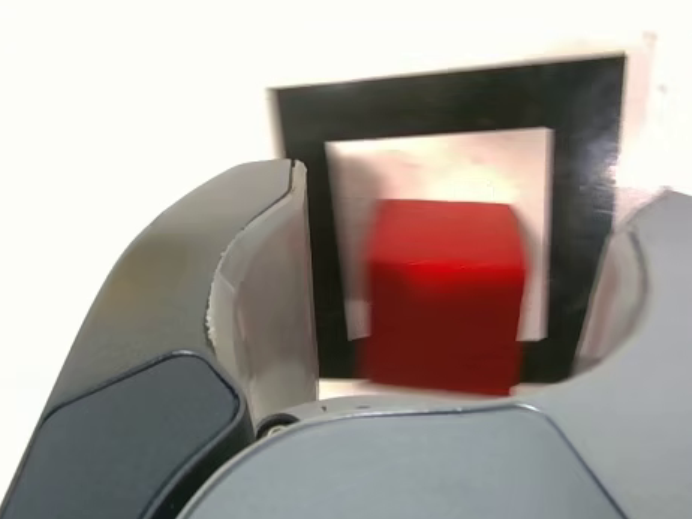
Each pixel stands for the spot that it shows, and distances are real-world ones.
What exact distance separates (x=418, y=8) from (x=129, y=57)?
88 millimetres

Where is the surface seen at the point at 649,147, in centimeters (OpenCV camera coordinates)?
(8.2, -3.1, 16.3)

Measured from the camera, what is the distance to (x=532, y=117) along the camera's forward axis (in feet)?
0.54

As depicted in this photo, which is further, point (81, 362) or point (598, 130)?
point (598, 130)

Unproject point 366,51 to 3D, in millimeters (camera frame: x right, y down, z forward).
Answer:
(6, -59, 162)

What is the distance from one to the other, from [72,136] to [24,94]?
2.1 cm

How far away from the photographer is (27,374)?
0.24m

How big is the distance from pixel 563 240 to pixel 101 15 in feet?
0.51

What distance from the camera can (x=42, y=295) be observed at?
0.22 metres

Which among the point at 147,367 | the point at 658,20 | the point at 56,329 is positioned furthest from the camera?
the point at 56,329

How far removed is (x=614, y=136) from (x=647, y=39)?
1.02 inches

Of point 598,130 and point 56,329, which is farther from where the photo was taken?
point 56,329

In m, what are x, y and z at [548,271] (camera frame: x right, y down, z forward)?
(0.062, 0.003, 0.184)

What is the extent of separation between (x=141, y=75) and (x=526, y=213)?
124 millimetres

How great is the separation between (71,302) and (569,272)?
0.582ft

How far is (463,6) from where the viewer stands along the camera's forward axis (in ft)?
0.50

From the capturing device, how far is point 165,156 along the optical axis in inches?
7.30

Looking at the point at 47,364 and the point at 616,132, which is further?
the point at 47,364

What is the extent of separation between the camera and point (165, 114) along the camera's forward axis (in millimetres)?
179

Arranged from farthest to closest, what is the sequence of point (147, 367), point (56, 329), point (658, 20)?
1. point (56, 329)
2. point (658, 20)
3. point (147, 367)

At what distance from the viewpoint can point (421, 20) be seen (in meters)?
0.16

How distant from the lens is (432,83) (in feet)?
0.54

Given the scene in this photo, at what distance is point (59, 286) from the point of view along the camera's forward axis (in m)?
0.22
